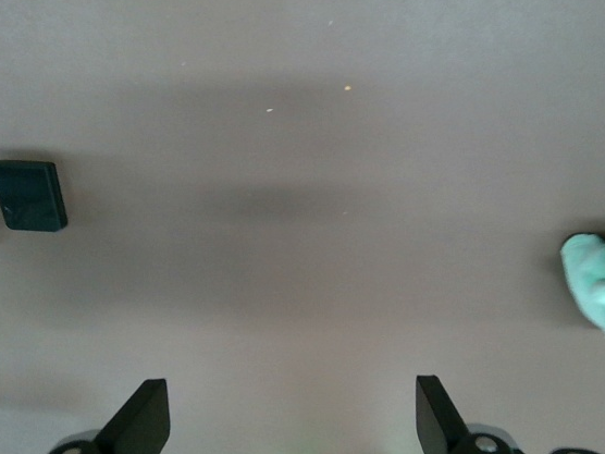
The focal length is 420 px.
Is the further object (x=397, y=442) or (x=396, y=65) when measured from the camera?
(x=397, y=442)

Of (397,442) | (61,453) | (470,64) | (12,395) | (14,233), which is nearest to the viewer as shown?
(61,453)

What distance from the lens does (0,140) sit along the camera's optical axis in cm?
50.0

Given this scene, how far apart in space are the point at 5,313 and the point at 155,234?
0.280 metres

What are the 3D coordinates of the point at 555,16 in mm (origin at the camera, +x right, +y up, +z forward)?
(227, 188, 366)

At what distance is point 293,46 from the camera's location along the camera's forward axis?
1.348 feet

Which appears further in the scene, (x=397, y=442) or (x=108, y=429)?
(x=397, y=442)

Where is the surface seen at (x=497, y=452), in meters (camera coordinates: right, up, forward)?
(0.047, -0.054, 0.098)

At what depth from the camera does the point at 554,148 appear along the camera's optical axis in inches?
16.09

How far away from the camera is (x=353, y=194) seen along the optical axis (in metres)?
0.460

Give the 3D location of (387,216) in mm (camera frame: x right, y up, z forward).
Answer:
(95, 12, 463)

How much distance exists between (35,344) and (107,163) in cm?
32.3

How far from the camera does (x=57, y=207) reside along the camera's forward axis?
1.663ft

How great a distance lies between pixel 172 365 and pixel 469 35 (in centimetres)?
54.8

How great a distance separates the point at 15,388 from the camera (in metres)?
0.667

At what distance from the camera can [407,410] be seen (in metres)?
0.568

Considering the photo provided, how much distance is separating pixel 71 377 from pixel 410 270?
52.7 cm

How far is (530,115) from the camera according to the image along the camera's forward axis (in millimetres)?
401

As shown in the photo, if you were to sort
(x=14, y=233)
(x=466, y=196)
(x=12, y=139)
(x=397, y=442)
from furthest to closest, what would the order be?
(x=397, y=442)
(x=14, y=233)
(x=12, y=139)
(x=466, y=196)

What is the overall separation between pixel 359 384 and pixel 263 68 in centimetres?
41.4

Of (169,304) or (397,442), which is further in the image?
(397,442)

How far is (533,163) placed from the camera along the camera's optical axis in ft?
1.371

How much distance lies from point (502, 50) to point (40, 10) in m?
0.456
